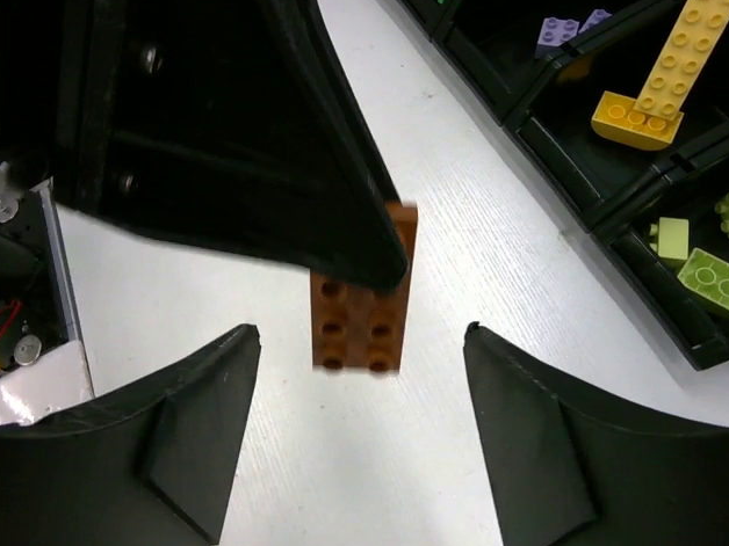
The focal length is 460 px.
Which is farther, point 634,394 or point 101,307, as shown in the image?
point 101,307

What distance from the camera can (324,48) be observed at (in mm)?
118

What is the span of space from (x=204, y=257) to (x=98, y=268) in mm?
121

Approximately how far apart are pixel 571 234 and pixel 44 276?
0.511 meters

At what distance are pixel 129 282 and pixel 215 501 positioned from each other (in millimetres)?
397

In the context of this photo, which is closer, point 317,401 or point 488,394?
point 488,394

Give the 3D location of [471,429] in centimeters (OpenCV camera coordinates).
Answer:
(8.1, 11.9, 34.7)

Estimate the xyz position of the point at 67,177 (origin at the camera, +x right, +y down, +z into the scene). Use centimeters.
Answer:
(-6.4, -2.0, 9.7)

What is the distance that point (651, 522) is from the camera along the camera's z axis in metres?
0.058

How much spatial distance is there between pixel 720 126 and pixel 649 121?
0.238ft

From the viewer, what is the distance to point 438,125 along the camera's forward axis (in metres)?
0.443

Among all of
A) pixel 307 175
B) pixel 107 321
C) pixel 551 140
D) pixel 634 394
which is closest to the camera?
pixel 307 175

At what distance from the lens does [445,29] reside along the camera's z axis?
0.424 meters

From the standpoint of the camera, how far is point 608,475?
6.2 centimetres

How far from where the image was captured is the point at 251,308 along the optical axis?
0.416 meters

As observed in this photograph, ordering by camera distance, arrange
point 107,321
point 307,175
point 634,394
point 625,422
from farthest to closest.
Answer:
1. point 107,321
2. point 634,394
3. point 307,175
4. point 625,422

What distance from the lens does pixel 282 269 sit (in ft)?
1.388

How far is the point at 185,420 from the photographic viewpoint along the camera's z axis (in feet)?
0.302

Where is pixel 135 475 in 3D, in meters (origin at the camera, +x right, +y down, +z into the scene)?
(-0.037, 0.033, 0.073)

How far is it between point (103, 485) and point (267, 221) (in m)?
0.070

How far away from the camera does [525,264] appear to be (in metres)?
0.382

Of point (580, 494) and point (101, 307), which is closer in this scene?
point (580, 494)

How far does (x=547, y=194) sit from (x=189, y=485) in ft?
1.245
